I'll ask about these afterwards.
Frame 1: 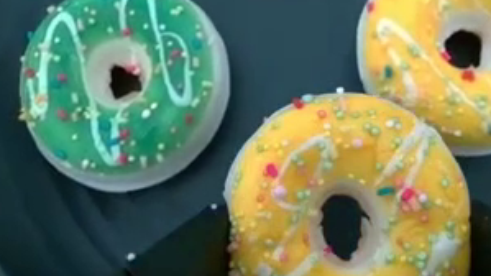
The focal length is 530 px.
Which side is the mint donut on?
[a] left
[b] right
a
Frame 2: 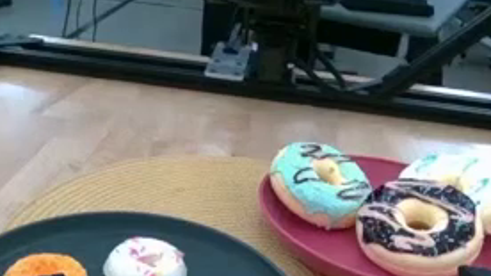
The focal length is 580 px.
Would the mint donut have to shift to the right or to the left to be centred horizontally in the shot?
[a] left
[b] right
a
